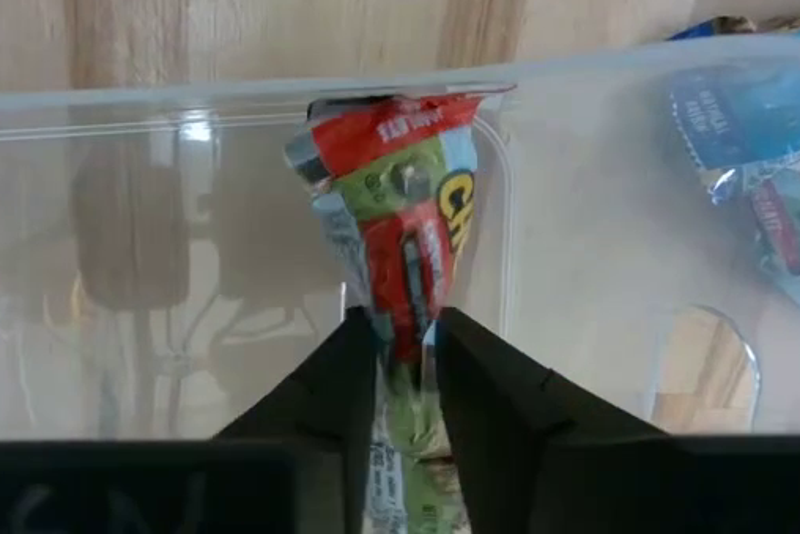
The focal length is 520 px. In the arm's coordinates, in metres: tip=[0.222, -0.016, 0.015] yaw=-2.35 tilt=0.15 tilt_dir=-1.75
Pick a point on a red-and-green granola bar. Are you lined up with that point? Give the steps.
Red-and-green granola bar: at (400, 203)
Going straight down, the gripper lands at: (417, 334)
Offset right in the image ~ -0.006 m
Offset up in the image ~ 0.030 m
Image right, in the arm's axes = (cos(yaw), sin(yaw)) = (cos(-2.35), sin(-2.35)) = (-0.703, -0.711)
Image up, in the arm's axes = (-sin(yaw), cos(yaw)) = (0.711, -0.703)
Move = offset right * image right + offset up * image up = -0.006 * (-0.703, -0.711) + 0.030 * (0.711, -0.703) = (0.026, -0.017) m
Target = tip + move = (0.222, -0.016) + (0.026, -0.017) = (0.248, -0.033) m
Distance to move = sqrt(0.026**2 + (-0.017)**2) = 0.031 m
Lined up (within 0.02 m)? 0.031 >= 0.02, so no
